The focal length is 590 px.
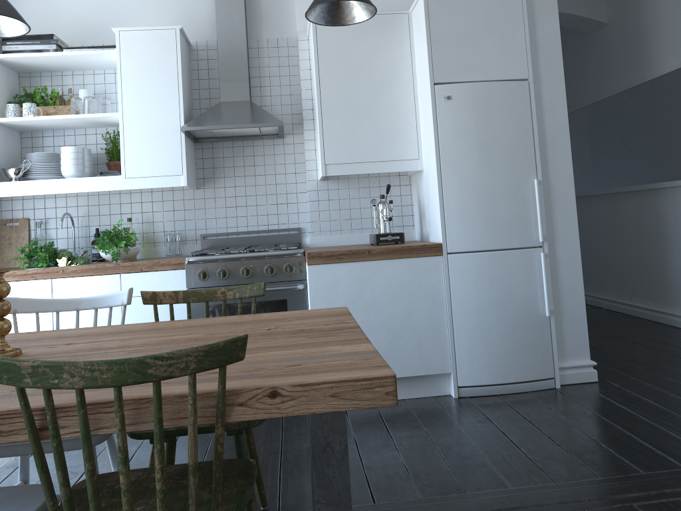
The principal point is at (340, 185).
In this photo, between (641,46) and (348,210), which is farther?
(641,46)

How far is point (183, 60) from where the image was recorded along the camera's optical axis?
3.87 meters

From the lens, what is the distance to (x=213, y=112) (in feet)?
12.5

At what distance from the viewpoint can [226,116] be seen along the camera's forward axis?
3.75 metres

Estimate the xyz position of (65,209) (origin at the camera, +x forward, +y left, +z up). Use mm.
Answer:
(4014, 1885, -166)

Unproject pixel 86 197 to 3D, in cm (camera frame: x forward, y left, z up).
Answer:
(403, 175, -8)

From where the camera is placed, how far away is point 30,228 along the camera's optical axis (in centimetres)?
399

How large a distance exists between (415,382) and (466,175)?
1.23 m

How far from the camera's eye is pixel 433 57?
11.3 feet

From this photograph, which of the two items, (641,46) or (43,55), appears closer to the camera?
(43,55)

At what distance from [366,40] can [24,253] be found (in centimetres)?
269

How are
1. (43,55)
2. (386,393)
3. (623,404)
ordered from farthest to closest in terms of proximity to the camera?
(43,55)
(623,404)
(386,393)

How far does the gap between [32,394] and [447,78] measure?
278 cm

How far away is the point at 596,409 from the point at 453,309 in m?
0.87

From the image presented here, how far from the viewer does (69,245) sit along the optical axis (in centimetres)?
400

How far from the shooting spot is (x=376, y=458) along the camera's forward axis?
2.55m

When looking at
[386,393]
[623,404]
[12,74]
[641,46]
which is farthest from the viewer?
[641,46]

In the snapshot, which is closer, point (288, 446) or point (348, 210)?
point (288, 446)

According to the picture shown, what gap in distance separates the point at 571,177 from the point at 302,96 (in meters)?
1.84

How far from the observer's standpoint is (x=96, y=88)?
13.4 feet

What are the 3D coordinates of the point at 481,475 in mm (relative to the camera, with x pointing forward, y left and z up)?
(2314, -556, -1145)

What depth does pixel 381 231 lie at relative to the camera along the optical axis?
3759 millimetres

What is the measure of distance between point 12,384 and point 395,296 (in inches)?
96.7
